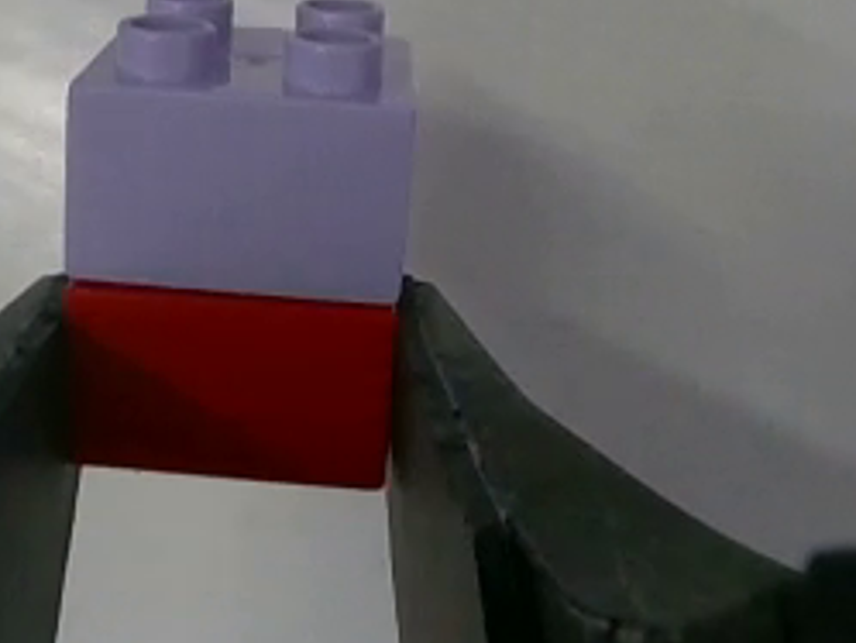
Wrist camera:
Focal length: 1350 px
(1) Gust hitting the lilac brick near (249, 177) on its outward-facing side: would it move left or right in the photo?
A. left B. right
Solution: B. right
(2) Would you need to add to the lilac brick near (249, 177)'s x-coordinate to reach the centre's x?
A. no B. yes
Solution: B. yes
